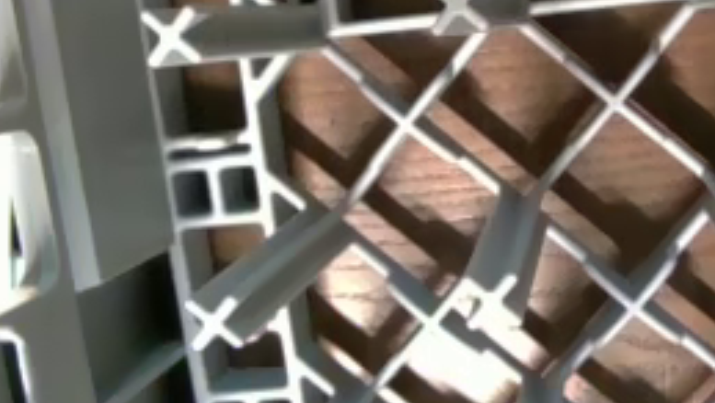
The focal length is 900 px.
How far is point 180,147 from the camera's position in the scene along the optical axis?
25.8cm

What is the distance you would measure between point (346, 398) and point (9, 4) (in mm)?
133

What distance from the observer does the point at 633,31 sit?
23.0 centimetres

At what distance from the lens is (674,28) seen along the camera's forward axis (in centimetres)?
21.9

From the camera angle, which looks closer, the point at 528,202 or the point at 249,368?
the point at 528,202

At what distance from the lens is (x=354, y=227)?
0.265 meters

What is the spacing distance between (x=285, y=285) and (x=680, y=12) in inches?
4.67

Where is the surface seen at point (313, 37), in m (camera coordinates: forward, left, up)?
(0.230, 0.010, 0.042)

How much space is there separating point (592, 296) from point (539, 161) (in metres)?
0.042

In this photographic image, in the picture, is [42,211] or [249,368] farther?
[249,368]

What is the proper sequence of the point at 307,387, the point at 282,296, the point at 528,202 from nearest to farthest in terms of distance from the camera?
the point at 282,296, the point at 528,202, the point at 307,387

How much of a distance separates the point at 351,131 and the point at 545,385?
0.090 metres

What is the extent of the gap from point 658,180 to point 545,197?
0.106 feet

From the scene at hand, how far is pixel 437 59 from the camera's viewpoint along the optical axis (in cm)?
24.7

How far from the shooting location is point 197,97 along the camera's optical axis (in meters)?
0.267

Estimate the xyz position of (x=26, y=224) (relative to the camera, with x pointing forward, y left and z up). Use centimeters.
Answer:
(21.8, 7.3, -0.5)

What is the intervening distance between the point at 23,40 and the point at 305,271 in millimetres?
81

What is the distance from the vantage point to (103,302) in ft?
0.782

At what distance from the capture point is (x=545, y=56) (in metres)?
0.241

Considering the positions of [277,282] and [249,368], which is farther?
[249,368]

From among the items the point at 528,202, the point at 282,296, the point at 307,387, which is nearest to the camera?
the point at 282,296

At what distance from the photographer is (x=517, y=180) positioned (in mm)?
251

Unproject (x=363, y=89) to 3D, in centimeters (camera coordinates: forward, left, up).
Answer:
(23.6, -0.2, 2.9)
